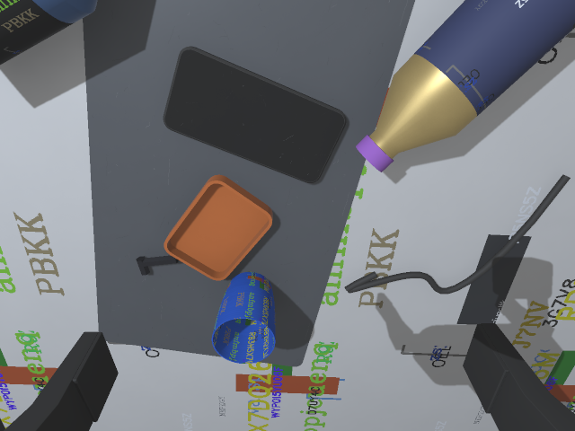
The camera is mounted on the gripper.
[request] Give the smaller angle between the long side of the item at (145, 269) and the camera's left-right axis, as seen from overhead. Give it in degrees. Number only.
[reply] 7
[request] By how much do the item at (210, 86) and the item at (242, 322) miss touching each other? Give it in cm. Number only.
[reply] 11
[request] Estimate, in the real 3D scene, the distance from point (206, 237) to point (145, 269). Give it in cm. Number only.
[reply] 7
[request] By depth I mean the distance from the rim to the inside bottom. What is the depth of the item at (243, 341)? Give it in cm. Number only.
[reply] 7
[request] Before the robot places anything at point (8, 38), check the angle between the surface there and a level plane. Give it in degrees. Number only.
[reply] 58
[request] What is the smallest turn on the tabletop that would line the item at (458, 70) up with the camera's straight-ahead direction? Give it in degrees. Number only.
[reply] 42
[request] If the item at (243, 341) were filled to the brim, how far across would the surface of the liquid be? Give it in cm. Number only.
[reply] 6
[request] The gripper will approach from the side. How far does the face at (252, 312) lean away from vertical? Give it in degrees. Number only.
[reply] 1
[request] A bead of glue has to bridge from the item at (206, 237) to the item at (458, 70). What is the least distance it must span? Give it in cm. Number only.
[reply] 10
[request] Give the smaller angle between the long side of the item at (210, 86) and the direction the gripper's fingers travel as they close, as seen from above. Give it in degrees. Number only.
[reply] 24
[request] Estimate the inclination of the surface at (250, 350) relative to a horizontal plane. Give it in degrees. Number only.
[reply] 89
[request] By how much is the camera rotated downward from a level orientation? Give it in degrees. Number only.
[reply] 63
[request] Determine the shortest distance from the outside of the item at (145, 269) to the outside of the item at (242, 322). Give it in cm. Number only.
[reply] 6
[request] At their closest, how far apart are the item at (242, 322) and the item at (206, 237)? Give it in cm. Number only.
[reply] 1
